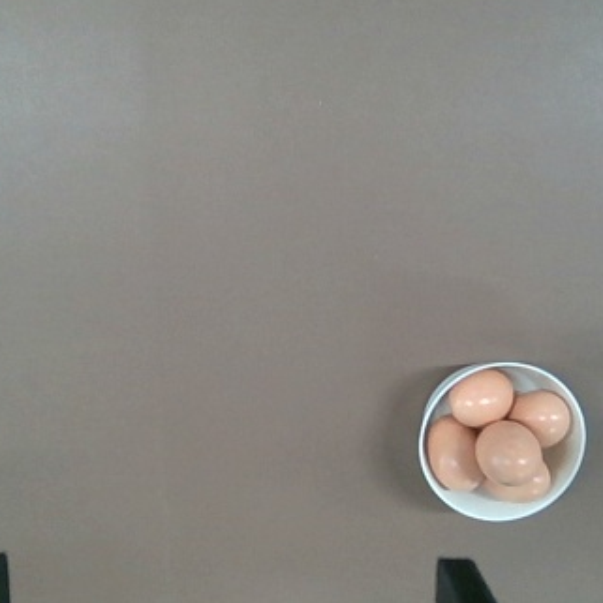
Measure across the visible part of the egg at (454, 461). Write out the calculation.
True size ≈ 5.4 cm
Edge pixels: (446, 416), (460, 491)
Apparent size = sqrt((460 - 446)^2 + (491 - 416)^2) = 76 px
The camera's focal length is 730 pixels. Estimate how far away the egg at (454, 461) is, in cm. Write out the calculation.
Depth = focal length * true size / apparent size = 730 * 5.4 / 76 = 51.9 cm
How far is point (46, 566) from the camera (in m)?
0.58
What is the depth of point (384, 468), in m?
0.56
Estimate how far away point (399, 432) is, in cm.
56.0
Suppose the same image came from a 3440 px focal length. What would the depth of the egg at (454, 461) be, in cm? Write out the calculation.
Depth = focal length * true size / apparent size = 3440 * 5.4 / 76 = 244.4 cm
